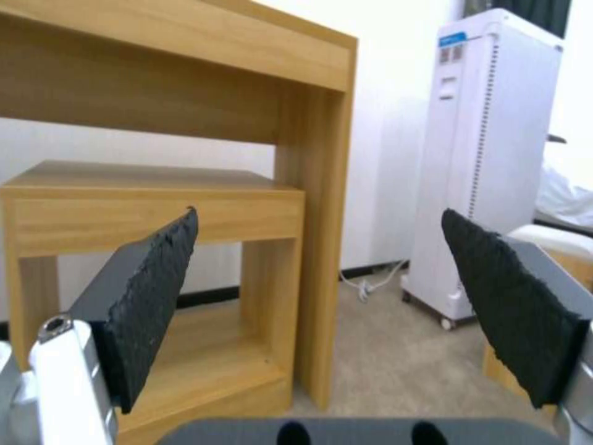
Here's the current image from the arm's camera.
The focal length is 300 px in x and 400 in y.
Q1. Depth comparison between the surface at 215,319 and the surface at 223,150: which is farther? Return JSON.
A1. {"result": "surface at 223,150"}

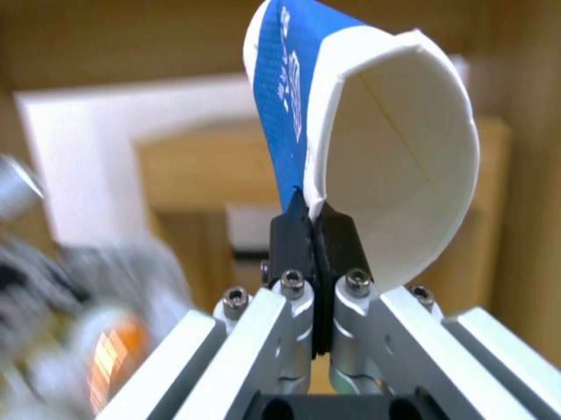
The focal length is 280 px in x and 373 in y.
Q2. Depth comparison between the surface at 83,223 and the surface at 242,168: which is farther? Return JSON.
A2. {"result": "surface at 83,223"}

